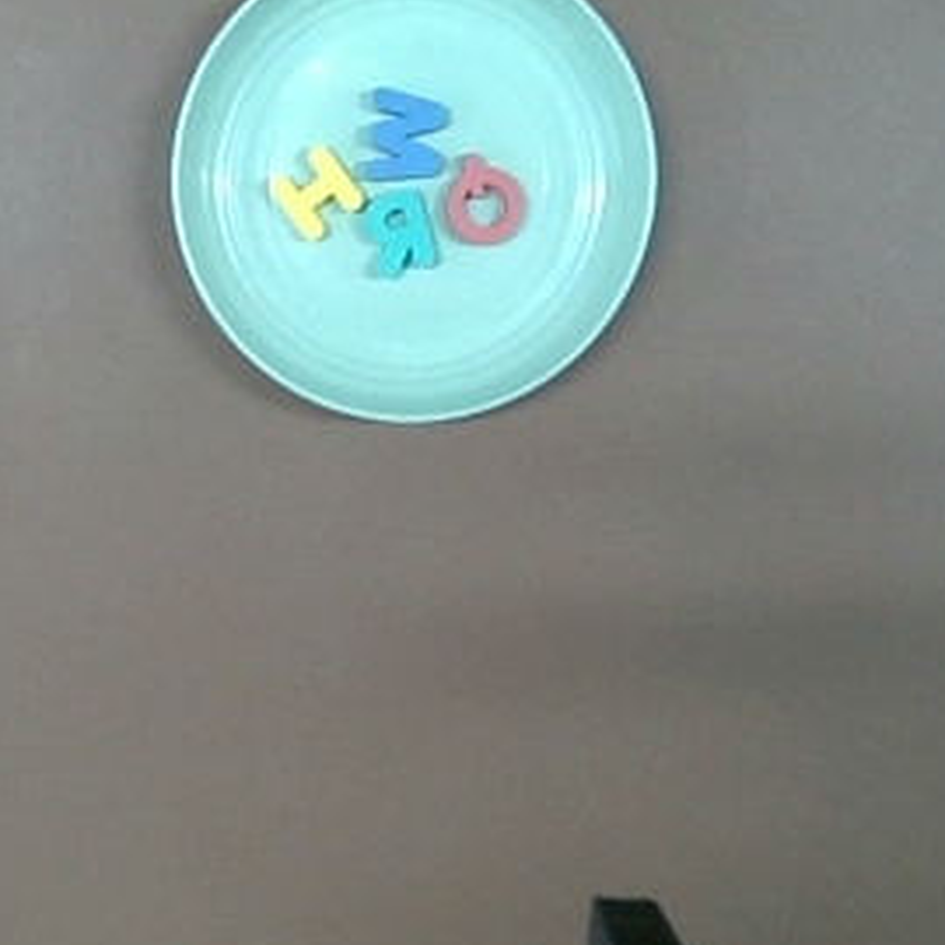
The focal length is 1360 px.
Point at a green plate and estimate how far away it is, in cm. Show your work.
Pixel: (414, 355)
Endpoints: (198, 285), (630, 69)
Apparent span = sqrt((630 - 198)**2 + (285 - 69)**2) = 483 px
Physical span ~ 19.9 cm
Distance = focal length * physical span / apparent span = 1360 * 19.9 / 483 = 56.0 cm
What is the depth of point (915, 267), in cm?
58.6
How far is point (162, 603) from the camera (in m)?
0.612
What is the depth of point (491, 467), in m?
0.601
